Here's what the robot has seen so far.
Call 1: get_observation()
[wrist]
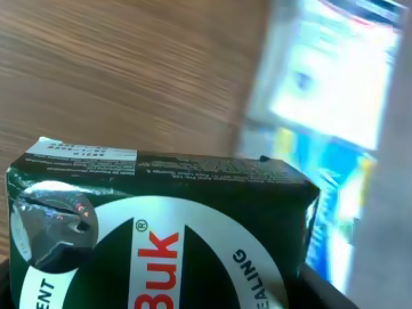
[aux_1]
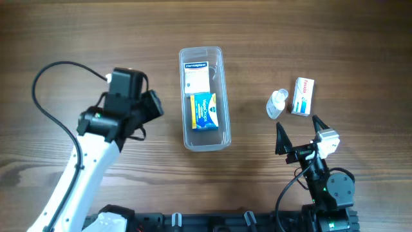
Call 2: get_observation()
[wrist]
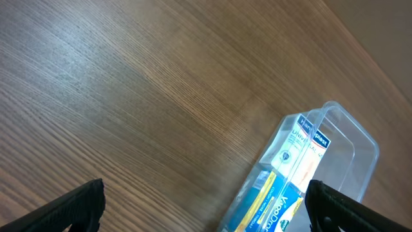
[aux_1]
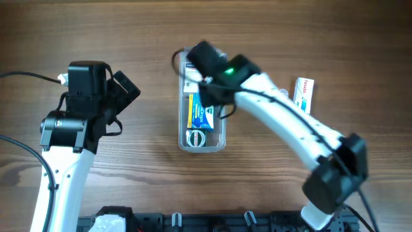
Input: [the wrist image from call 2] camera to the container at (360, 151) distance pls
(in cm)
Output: Around 34.1 centimeters.
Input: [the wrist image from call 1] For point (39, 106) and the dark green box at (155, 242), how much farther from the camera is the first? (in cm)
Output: Around 15.4 centimeters.
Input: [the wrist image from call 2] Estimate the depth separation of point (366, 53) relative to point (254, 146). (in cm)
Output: Around 12.8 centimeters.
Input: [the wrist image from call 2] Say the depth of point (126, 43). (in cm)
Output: Around 30.6 centimeters.
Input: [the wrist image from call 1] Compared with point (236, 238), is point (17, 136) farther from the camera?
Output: Yes.
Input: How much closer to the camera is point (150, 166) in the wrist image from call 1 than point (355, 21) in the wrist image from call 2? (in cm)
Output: 37.5 centimeters.
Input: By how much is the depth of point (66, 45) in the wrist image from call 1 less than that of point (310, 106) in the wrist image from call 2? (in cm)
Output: 19.0 centimeters.
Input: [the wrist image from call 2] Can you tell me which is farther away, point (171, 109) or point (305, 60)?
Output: Point (305, 60).
